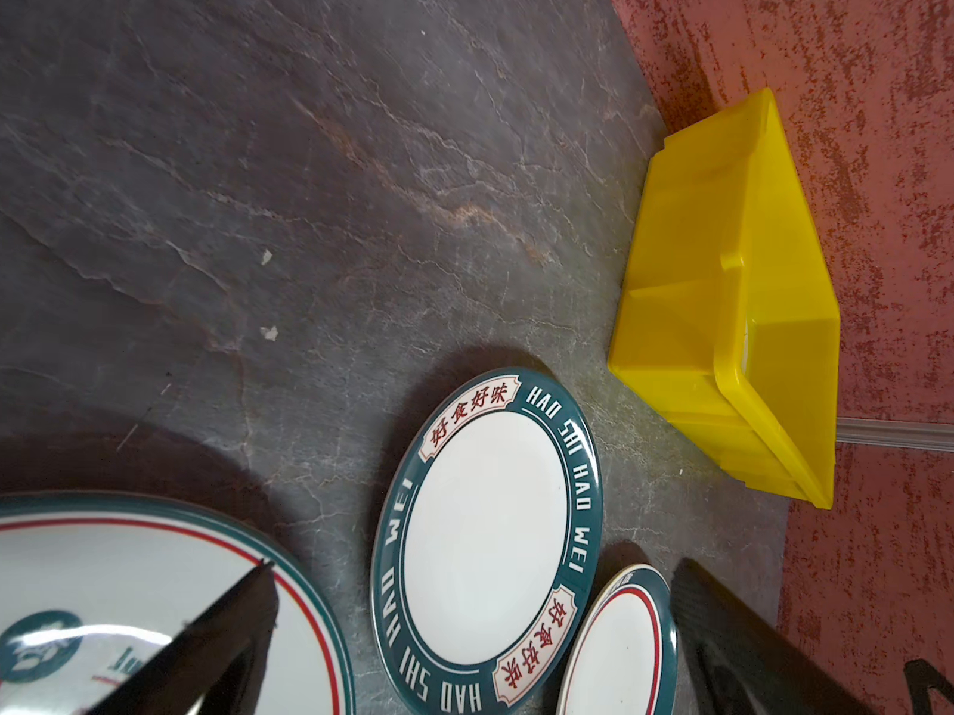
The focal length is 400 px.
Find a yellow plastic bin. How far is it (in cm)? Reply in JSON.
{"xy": [727, 329], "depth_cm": 26.0}
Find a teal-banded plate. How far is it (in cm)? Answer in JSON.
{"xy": [488, 537], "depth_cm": 23.7}
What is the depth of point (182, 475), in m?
0.146
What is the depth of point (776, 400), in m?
0.533
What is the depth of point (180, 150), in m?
0.148
